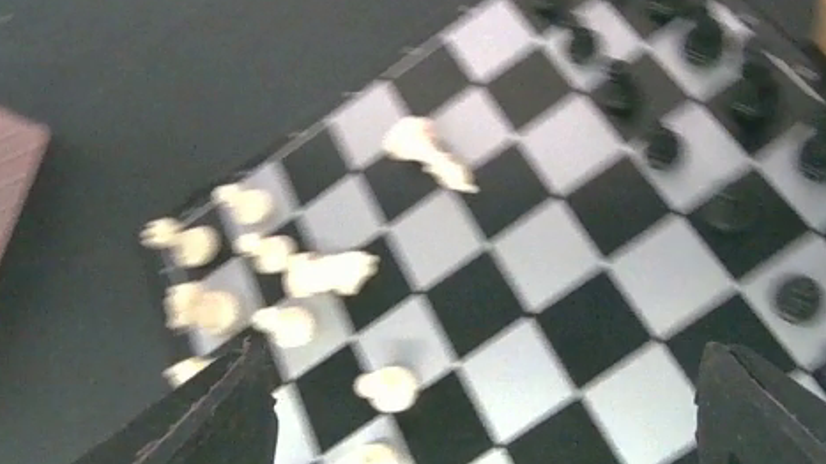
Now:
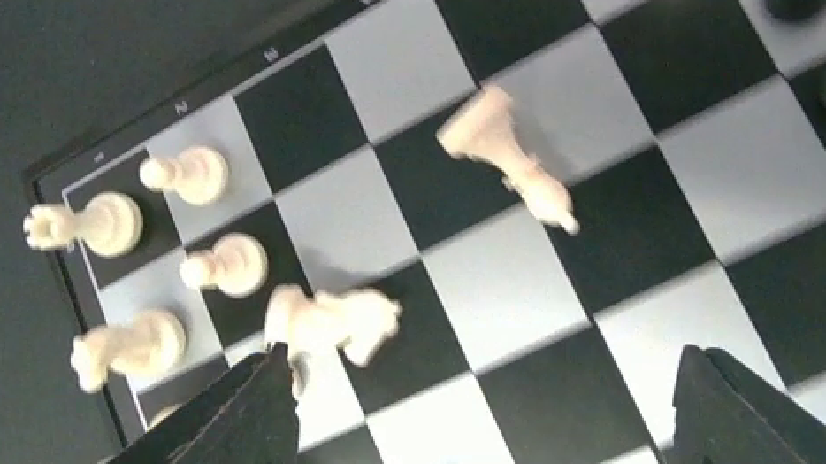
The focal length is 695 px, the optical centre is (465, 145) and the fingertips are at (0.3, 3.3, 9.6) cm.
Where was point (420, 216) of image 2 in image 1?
[385, 204]
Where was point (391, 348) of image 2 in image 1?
[371, 286]
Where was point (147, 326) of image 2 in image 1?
[214, 303]
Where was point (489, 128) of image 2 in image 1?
[413, 133]
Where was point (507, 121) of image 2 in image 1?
[425, 133]
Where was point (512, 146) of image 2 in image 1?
[430, 146]
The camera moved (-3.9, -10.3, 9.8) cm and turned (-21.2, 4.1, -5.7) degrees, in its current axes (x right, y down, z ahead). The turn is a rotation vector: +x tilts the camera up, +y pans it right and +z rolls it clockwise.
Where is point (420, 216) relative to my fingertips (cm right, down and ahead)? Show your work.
Match in image 1: (385, 204)
Lens distortion: small
Without the rotation = (385, 204) rotated by (21.2, -4.1, 5.7) degrees = (337, -71)
Parallax in y = -71 - 216 = -287 px
Pixels from centre = -71 - 145 = -216 px
Depth = (focal length * move down - pixels from centre * move ahead) / parallax = (695 * (-10.3) - (-216) * 9.8) / (-287) = (-7158.5 - (-2116.8)) / (-287) = -5041.7 / (-287) = 17.6 cm
Right of the camera = (x - centre x) * depth / focal length = (420 - 465) * 17.6 / 695 = -1.1 cm
Down from the camera = (y - centre y) * depth / focal length = (216 - 145) * 17.6 / 695 = 1.8 cm
From the fingertips = (right, down, depth) - fingertips = (-1.1, 1.8, 17.6) - (0.3, 3.3, 9.6) = (-1.4, -1.5, 8.0) cm
Would the fingertips close on that exact spot? no
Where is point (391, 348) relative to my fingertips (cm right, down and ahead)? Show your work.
Match in image 1: (371, 286)
Lens distortion: small
Without the rotation = (371, 286) rotated by (21.2, -4.1, 5.7) degrees = (319, 14)
Parallax in y = 14 - 348 = -334 px
Pixels from centre = 14 - 145 = -131 px
Depth = (focal length * move down - pixels from centre * move ahead) / parallax = (695 * (-10.3) - (-131) * 9.8) / (-334) = (-7158.5 - (-1283.8)) / (-334) = -5874.7 / (-334) = 17.6 cm
Right of the camera = (x - centre x) * depth / focal length = (391 - 465) * 17.6 / 695 = -1.9 cm
Down from the camera = (y - centre y) * depth / focal length = (348 - 145) * 17.6 / 695 = 5.1 cm
From the fingertips = (right, down, depth) - fingertips = (-1.9, 5.1, 17.6) - (0.3, 3.3, 9.6) = (-2.2, 1.8, 8.0) cm
Would the fingertips close on that exact spot? no
